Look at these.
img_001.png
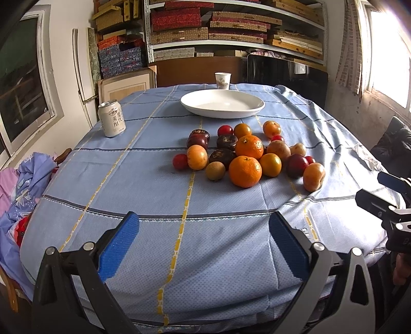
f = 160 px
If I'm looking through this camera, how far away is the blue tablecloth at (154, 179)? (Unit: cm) roughly 24.3 centimetres
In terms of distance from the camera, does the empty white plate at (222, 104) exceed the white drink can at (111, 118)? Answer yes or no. yes
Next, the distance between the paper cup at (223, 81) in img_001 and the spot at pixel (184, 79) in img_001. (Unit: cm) roughly 89.2 centimetres
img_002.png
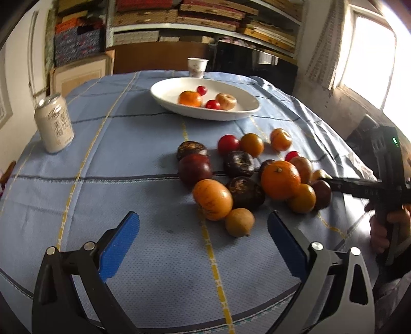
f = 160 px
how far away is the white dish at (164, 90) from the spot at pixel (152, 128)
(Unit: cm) roughly 16.1 centimetres
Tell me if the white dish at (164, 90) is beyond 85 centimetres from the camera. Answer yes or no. no
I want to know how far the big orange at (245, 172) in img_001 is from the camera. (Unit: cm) roughly 20.4 centimetres
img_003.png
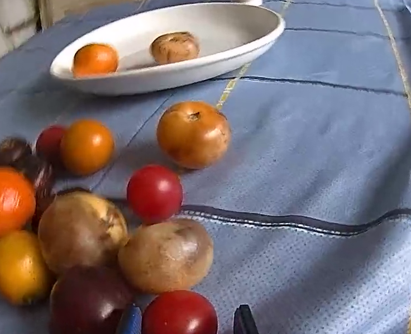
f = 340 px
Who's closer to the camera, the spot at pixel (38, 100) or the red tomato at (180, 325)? the red tomato at (180, 325)
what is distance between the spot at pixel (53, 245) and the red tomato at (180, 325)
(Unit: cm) roughly 7.0 centimetres
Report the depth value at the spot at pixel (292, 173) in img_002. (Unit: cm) roughly 14.9 centimetres
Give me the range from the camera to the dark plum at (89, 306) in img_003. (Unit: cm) roughly 11.4 centimetres
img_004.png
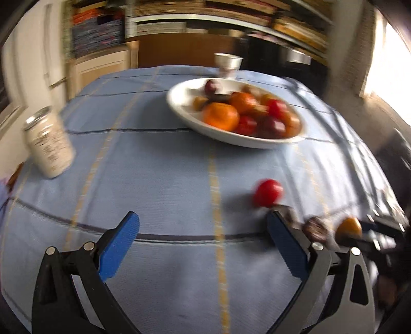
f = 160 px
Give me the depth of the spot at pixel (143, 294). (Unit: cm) roughly 9.7 centimetres
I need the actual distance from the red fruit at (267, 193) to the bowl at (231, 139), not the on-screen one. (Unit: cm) roughly 8.0 centimetres
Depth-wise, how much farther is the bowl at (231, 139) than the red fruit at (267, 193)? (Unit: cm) roughly 4.0 centimetres
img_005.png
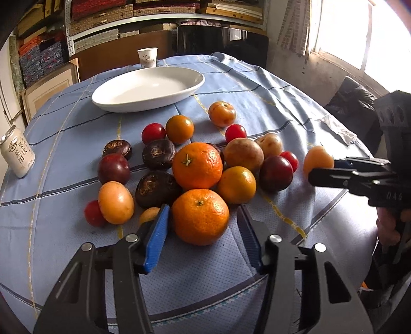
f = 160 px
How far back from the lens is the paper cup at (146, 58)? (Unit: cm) roughly 42.8 centimetres
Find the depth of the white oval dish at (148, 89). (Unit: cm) roughly 34.0 centimetres
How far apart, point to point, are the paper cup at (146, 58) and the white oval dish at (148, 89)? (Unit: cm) roughly 21.9 centimetres
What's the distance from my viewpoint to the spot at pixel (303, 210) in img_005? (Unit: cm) roughly 14.4 centimetres
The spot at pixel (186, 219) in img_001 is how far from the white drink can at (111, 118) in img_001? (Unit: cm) roughly 32.3 centimetres
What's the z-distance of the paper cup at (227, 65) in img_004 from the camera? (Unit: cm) roughly 41.2 centimetres
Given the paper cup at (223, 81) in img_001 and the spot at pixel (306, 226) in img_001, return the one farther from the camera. the paper cup at (223, 81) in img_001
